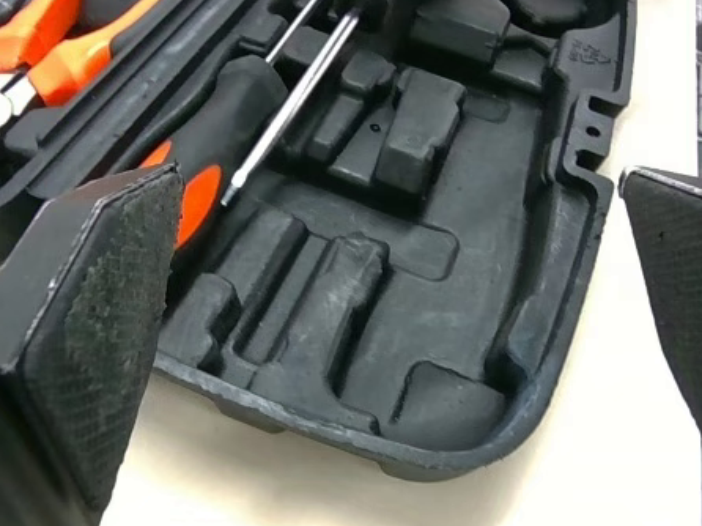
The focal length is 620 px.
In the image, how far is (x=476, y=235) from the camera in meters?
0.200

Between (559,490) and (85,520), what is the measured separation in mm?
134

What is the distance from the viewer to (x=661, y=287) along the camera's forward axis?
88mm

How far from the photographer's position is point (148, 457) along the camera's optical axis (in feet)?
0.548

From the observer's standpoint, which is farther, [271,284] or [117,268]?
[271,284]

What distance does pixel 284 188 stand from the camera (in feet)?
0.669

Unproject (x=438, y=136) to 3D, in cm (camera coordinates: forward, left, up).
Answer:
(20.1, -2.9, 4.2)

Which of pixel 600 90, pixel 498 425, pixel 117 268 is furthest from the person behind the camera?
pixel 600 90

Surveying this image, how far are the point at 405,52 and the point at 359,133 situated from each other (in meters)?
0.049

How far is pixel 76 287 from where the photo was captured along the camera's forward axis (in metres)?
0.065

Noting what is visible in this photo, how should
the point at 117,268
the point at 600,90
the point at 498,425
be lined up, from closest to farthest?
the point at 117,268 < the point at 498,425 < the point at 600,90

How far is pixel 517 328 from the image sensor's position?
0.163m

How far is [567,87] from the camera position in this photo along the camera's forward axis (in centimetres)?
21.8

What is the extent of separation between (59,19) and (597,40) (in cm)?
20.0

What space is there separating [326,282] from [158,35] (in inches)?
4.01

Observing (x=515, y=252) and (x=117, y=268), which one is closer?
(x=117, y=268)

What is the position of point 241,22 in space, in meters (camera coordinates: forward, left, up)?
(0.218, 0.039, 0.086)

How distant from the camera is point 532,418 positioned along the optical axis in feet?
0.478

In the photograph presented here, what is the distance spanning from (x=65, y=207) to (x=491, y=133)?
7.12 inches

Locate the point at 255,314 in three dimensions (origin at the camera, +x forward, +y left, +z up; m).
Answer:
(0.173, 0.026, -0.014)

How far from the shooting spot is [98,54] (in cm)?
20.0

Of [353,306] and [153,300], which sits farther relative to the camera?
[353,306]

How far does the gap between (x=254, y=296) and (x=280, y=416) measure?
4.1 cm
